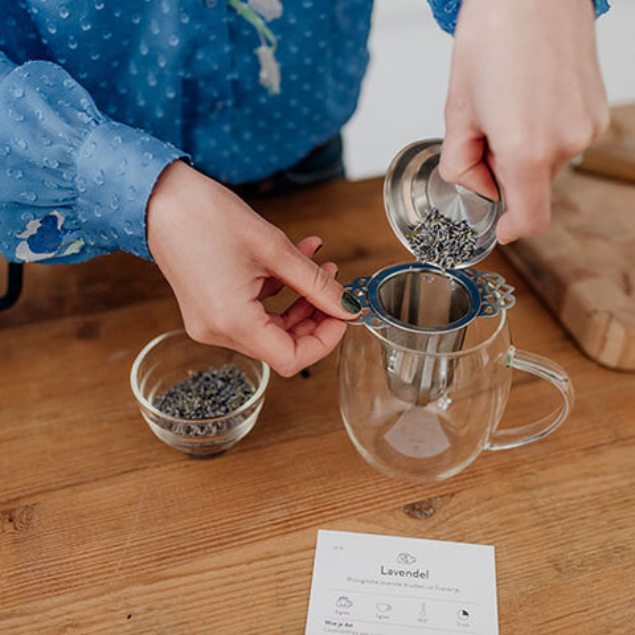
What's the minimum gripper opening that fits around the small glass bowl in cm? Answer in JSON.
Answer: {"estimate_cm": 7.4}
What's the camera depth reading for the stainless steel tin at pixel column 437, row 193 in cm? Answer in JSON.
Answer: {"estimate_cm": 55.5}
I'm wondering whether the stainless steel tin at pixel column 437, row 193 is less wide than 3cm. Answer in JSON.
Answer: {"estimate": false}
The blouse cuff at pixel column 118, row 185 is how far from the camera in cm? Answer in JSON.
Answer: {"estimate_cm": 51.8}
